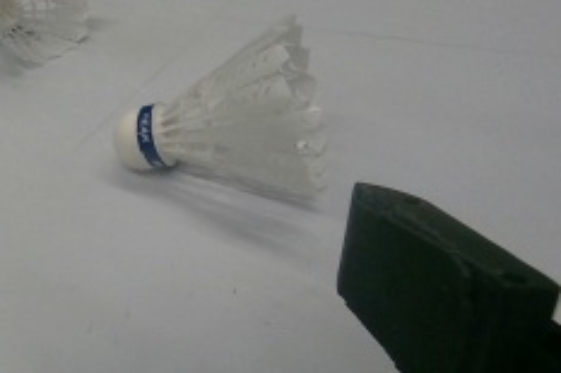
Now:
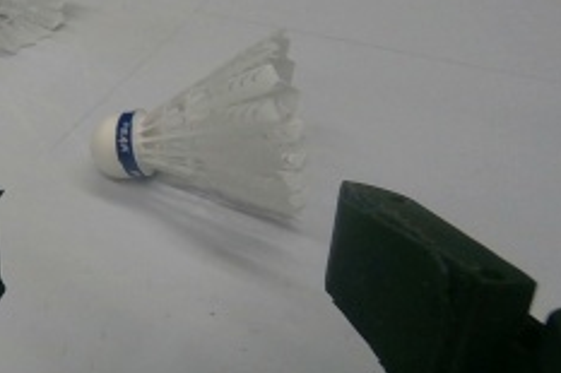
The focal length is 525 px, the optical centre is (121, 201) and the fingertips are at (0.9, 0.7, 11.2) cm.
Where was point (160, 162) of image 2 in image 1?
[180, 150]
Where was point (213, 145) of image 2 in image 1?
[229, 127]
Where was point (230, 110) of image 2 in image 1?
[244, 91]
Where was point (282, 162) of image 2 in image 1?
[302, 148]
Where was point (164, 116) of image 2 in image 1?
[182, 105]
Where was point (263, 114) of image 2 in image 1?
[276, 90]
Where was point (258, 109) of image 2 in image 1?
[271, 86]
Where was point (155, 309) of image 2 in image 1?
[177, 289]
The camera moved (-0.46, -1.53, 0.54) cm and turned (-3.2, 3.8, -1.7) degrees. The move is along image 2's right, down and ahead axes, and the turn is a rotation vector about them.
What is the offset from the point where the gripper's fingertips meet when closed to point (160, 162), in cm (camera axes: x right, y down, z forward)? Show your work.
Match in image 1: (180, 150)
Lens distortion: small
Without the rotation = (180, 150) rotated by (3.2, -3.8, 1.7) degrees = (147, 122)
Disparity in y = 122 − 162 = -40 px
Pixels from centre = 122 − 201 = -79 px
Depth = (focal length × move down − pixels from centre × move ahead) / disparity = (525 × (-1.53) − (-79) × 0.54) / (-40) = (-803.25 − (-42.66)) / (-40) = -760.59 / (-40) = 19.0 cm
Right of the camera = (x − centre x) × depth / focal length = (160 − 121) × 19.0 / 525 = 1.4 cm
Down from the camera = (y − centre y) × depth / focal length = (162 − 201) × 19.0 / 525 = -1.4 cm
From the fingertips = (right, down, depth) − fingertips = (1.4, -1.4, 19.0) − (0.9, 0.7, 11.2) = (0.5, -2.1, 7.8) cm
Between the fingers? no
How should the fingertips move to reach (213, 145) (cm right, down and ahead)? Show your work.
Match in image 1: (229, 127)
Lens distortion: small
Without the rotation = (229, 127) rotated by (3.2, -3.8, 1.7) degrees = (197, 101)
Disparity in y = 101 − 145 = -44 px
Pixels from centre = 101 − 201 = -100 px
Depth = (focal length × move down − pixels from centre × move ahead) / disparity = (525 × (-1.53) − (-100) × 0.54) / (-44) = (-803.25 − (-54)) / (-44) = -749.25 / (-44) = 17.0 cm
Right of the camera = (x − centre x) × depth / focal length = (213 − 121) × 17.0 / 525 = 3.0 cm
Down from the camera = (y − centre y) × depth / focal length = (145 − 201) × 17.0 / 525 = -1.8 cm
From the fingertips = (right, down, depth) − fingertips = (3.0, -1.8, 17.0) − (0.9, 0.7, 11.2) = (2.1, -2.5, 5.8) cm
Between the fingers? no
